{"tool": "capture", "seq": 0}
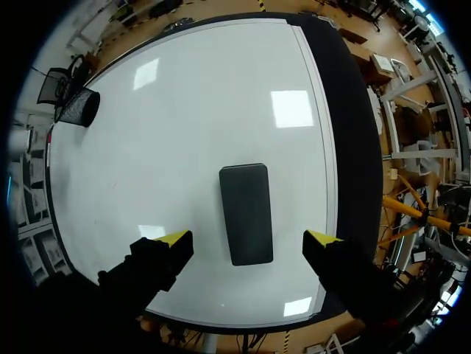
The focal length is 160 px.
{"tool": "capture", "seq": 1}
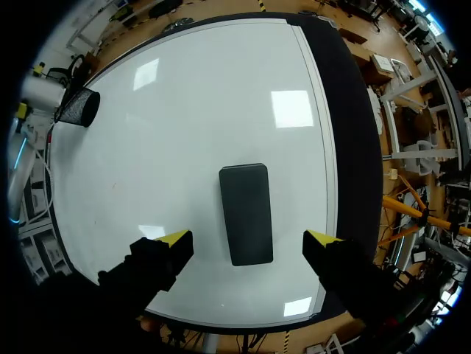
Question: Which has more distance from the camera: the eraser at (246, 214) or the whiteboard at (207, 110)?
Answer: That's the whiteboard.

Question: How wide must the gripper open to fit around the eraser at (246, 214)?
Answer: I'd put it at 4.6cm.

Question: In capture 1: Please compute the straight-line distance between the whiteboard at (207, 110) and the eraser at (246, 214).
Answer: Looks like 13.4cm.

